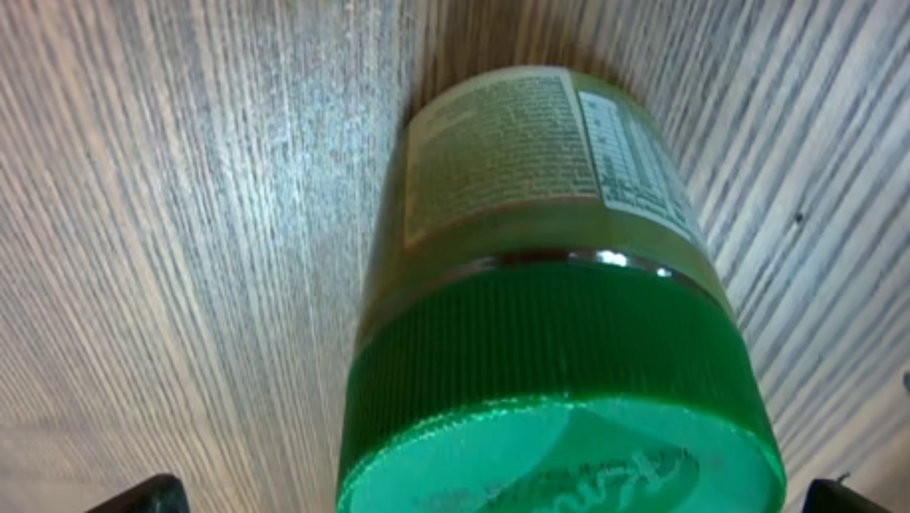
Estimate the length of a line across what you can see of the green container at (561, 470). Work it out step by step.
Physical span: about 5.6 cm
Edge pixels: (358, 334), (738, 334)
Apparent span = 738 - 358 = 380 px
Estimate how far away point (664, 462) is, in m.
0.084
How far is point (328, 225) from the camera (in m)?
0.166
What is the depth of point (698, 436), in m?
0.080
